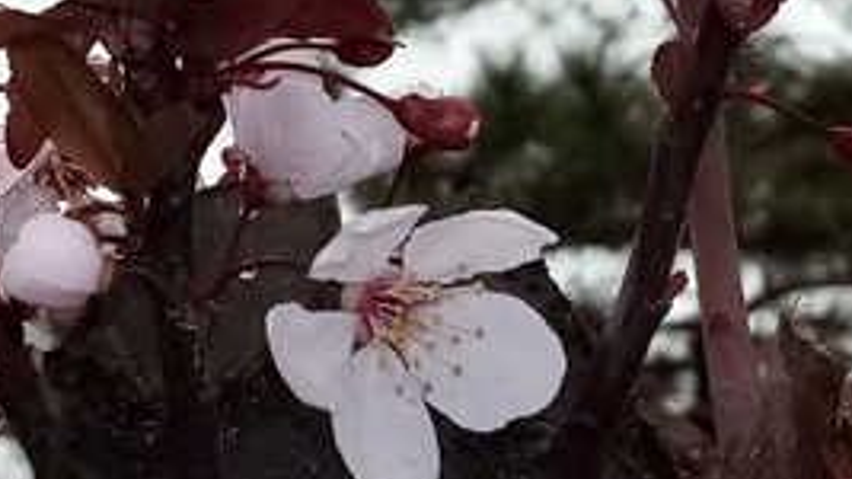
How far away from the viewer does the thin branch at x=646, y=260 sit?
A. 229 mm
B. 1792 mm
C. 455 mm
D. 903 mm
A
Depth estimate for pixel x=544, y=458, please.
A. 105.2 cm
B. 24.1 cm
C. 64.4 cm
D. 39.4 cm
B
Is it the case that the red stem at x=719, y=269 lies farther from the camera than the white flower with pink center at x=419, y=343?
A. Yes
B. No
A
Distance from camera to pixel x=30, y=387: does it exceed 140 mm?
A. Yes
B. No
A
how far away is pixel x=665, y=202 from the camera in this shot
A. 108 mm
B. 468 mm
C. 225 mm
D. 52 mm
C
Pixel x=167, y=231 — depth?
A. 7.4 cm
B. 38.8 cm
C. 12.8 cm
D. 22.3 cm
D
